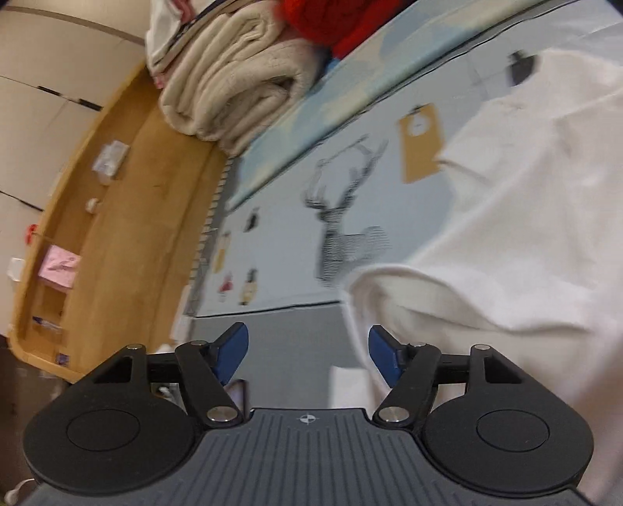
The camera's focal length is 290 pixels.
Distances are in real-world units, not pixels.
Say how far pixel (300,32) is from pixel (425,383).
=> Roughly 773mm.
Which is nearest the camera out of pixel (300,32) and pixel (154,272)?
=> Pixel (300,32).
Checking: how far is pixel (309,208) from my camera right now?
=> Roughly 481mm.
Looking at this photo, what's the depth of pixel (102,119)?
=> Roughly 754mm.
